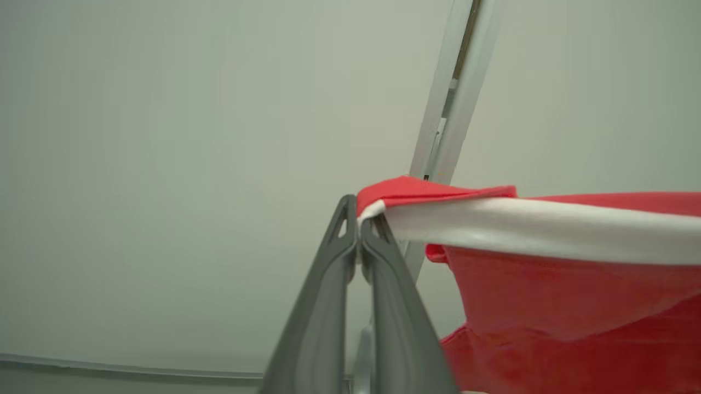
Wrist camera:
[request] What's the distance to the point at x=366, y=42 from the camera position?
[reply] 39.2 cm.
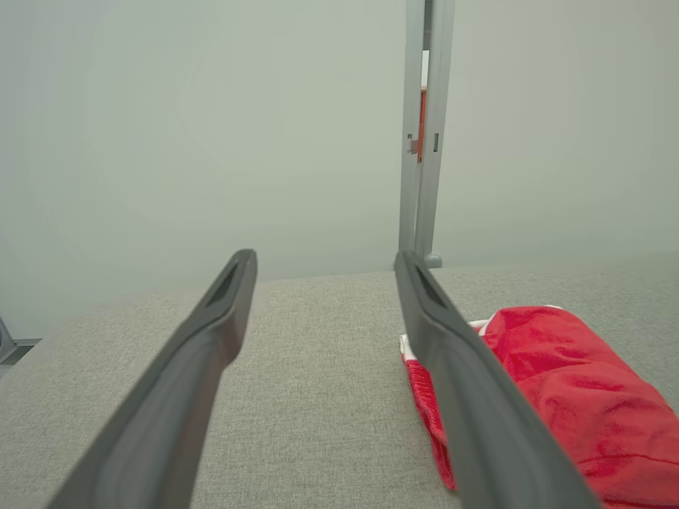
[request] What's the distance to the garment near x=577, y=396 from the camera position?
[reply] 20.5 cm.
